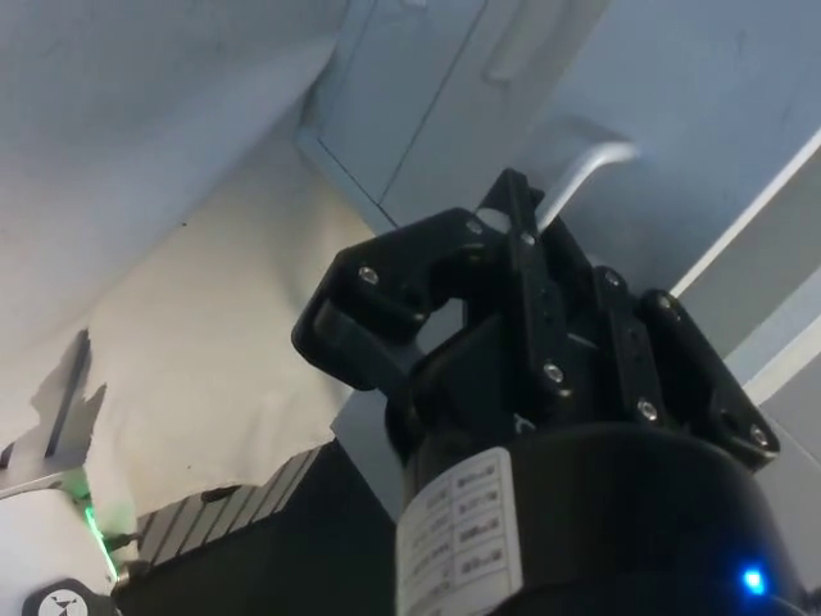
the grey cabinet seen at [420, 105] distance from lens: 0.492m
